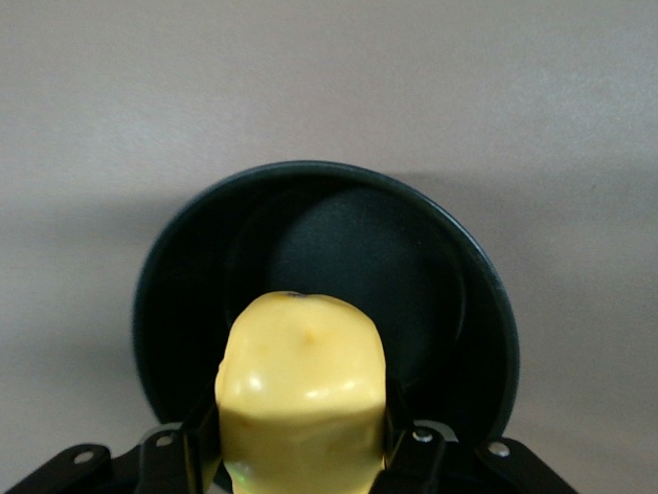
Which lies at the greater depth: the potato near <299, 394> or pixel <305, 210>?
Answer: Pixel <305, 210> sits farther back.
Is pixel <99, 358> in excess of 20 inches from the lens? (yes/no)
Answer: No
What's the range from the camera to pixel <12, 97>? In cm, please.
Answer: Depth: 27.1 centimeters.
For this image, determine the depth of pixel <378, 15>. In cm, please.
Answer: Approximately 22.4 centimeters.
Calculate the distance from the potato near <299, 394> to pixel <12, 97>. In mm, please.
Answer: Looks like 286 millimeters.
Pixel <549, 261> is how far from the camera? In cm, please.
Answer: Estimated at 23.4 centimeters.
